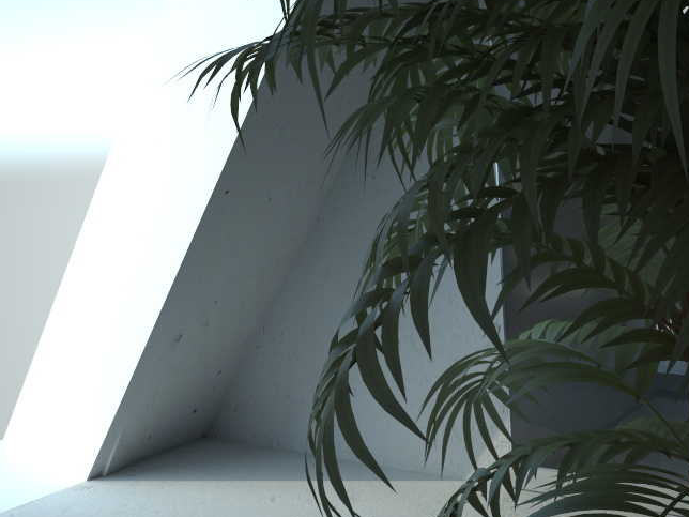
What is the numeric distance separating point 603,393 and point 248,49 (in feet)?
4.78

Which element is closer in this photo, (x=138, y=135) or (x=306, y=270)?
(x=138, y=135)

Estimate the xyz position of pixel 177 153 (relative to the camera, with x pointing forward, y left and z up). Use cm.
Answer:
(214, 38, 24)

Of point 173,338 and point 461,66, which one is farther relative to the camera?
point 173,338

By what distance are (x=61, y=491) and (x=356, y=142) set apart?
3.82 ft

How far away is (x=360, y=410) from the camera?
2.47 meters

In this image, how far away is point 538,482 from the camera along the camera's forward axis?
218 centimetres

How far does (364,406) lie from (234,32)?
1.02 metres

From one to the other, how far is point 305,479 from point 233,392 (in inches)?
17.8

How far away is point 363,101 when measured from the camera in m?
2.30

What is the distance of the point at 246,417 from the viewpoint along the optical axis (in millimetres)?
2726

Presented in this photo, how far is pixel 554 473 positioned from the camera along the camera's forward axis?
84.7 inches

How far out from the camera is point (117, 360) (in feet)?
7.73

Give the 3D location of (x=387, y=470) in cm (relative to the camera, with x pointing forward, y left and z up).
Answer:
(241, -11, -54)

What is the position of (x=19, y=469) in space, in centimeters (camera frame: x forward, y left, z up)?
(253, 87, -56)

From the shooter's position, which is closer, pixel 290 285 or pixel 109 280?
pixel 109 280

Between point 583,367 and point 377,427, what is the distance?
1.63 metres

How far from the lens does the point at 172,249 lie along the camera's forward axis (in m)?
2.19

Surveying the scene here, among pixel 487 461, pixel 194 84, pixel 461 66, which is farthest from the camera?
pixel 487 461

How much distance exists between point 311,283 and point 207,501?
62 centimetres

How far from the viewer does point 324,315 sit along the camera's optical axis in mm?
2507

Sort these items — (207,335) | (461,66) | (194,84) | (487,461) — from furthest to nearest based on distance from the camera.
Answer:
(207,335)
(487,461)
(194,84)
(461,66)

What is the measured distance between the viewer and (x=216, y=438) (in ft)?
9.22
